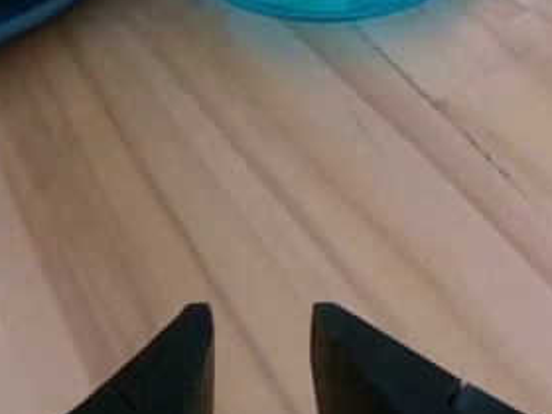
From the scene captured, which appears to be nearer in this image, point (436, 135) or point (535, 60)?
point (436, 135)

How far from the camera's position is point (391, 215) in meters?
0.235

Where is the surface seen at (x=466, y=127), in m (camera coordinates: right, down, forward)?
(0.074, -0.031, 0.260)

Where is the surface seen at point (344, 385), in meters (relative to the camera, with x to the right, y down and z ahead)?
(0.009, 0.026, 0.092)

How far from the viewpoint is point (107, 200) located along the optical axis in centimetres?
24.0

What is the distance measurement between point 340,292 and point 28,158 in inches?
5.39

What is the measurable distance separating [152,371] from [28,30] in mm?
268

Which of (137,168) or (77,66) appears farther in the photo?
(77,66)

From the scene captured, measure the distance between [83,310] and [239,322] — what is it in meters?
0.054

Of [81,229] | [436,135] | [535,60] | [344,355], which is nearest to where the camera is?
[344,355]

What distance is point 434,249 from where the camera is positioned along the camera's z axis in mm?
227

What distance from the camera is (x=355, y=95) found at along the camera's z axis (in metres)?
0.270

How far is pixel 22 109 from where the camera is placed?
0.883 ft

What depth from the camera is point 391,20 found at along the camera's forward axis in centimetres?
29.8

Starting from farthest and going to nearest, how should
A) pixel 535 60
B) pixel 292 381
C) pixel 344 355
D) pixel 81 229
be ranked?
pixel 535 60 → pixel 81 229 → pixel 292 381 → pixel 344 355

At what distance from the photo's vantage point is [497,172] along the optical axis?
0.809ft

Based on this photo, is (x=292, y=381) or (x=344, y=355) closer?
(x=344, y=355)

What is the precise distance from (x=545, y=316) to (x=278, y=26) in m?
0.168

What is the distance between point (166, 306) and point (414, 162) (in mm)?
109

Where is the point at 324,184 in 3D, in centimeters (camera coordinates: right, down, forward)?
(1.7, -0.8, 24.4)

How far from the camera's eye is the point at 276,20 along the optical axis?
299 mm

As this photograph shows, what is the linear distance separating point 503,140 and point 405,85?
46 mm

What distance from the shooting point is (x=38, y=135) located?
261 millimetres
